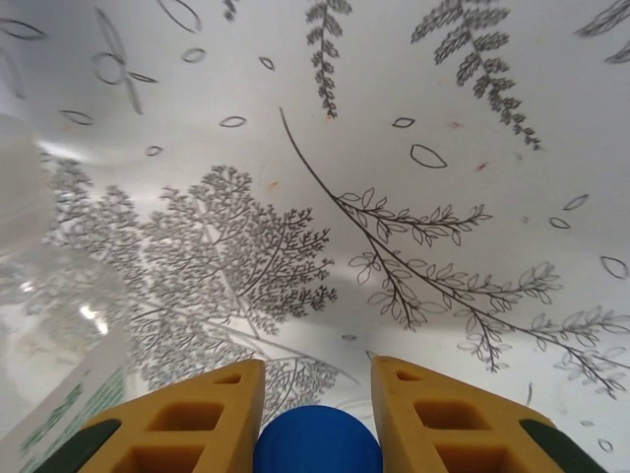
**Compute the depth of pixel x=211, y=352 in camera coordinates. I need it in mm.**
118

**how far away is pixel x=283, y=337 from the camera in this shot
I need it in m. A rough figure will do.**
0.11

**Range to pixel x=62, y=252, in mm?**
109

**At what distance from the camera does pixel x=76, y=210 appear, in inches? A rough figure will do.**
4

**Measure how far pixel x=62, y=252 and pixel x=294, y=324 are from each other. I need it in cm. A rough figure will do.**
7

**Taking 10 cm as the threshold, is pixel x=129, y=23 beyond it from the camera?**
No.

